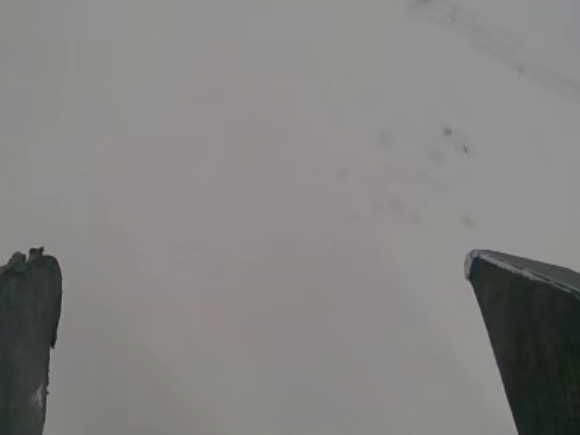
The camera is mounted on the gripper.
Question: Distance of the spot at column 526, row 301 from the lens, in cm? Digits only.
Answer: 9

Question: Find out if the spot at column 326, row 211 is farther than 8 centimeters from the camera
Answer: Yep.

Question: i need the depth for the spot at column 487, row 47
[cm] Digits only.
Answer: 34

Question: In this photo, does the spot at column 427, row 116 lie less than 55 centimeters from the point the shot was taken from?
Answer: Yep.

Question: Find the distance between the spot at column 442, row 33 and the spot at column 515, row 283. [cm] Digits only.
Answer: 26

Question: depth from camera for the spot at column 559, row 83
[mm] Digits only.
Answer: 344

